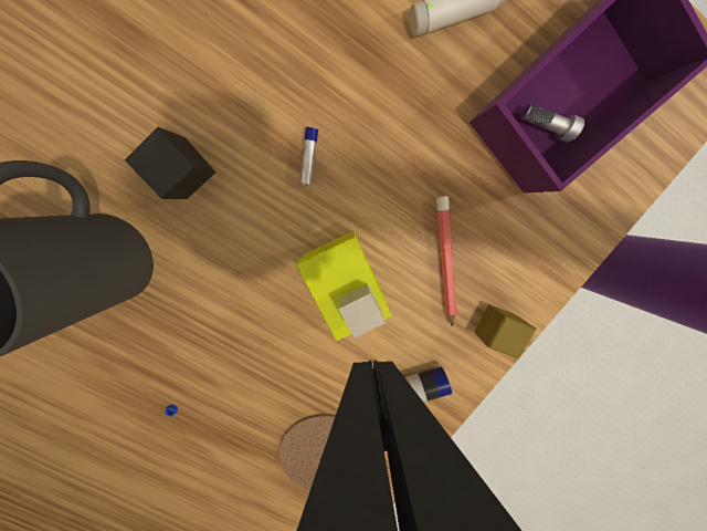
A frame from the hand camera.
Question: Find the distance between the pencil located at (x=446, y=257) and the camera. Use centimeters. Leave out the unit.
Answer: 24.9

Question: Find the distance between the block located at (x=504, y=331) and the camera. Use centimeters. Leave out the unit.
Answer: 24.2

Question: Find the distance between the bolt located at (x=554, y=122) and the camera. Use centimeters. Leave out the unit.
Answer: 21.9

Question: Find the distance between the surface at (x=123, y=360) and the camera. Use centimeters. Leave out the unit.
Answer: 27.6

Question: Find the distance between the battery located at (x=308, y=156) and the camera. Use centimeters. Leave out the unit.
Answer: 22.8

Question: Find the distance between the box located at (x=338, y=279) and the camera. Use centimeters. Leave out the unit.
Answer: 21.5

